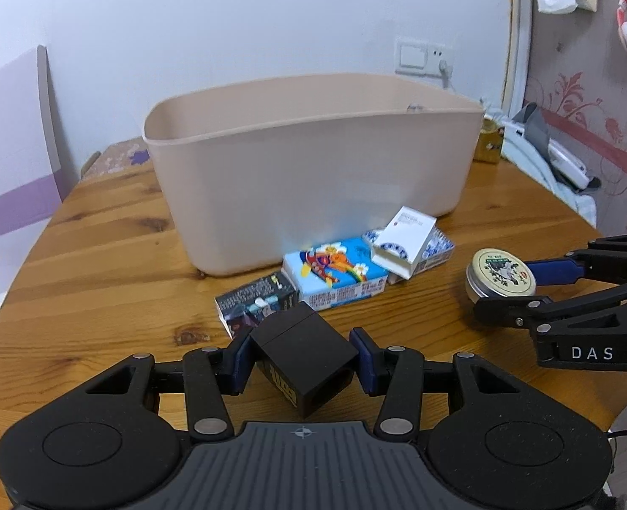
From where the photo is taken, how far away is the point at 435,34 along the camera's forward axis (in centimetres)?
59.7

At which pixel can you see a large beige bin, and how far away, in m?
[313, 164], 0.192 m

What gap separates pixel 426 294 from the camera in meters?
0.227

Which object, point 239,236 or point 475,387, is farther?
point 239,236

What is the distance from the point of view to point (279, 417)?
0.157 meters

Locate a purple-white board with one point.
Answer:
(5, 152)

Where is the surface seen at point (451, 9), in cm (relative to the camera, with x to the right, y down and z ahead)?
(35.0, -61.4, 55.5)

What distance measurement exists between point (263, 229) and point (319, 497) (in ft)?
0.611

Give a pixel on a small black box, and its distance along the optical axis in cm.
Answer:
(305, 357), 12.3 cm

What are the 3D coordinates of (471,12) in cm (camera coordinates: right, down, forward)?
(41.9, -63.4, 56.2)

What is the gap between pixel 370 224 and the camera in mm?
251

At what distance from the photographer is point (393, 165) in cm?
21.9

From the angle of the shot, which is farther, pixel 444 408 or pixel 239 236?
pixel 239 236

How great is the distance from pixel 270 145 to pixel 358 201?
3.26 inches

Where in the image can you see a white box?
(406, 245)

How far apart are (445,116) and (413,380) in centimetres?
20.1

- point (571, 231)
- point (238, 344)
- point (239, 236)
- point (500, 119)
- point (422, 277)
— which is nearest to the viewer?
point (238, 344)

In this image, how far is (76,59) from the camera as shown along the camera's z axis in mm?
419

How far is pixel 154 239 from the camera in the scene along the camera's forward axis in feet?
0.935

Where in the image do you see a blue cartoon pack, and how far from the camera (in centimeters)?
[334, 274], 21.2 centimeters

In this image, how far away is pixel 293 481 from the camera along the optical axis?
4.5 cm

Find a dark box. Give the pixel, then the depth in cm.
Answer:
(254, 305), 19.1 cm
